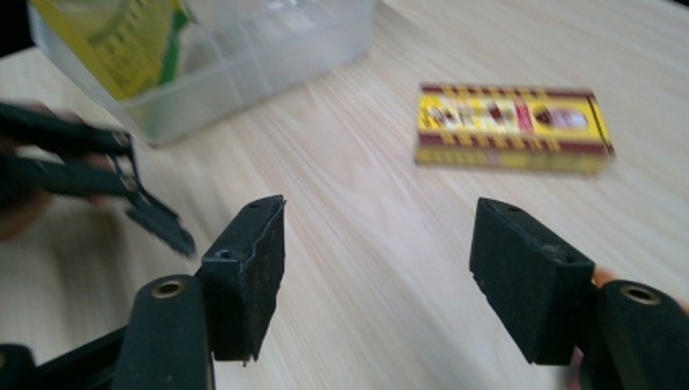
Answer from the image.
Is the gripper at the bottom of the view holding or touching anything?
No, its jaws are open with nothing between them.

How far back from the lens is the yellow pouch at (121, 38)? Tell me briefly.
Maybe 0.225m.

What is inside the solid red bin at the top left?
The bin at the top left is not solid red but clear plastic, and it has a yellow and green item in it.

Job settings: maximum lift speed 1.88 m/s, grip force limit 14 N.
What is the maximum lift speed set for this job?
1.88 m/s

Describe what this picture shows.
A pair of open black gripper jaws is above a pale wood-grain table with a patterned box, a clear plastic container with a yellow item in it, and part of another black gripper on the left.

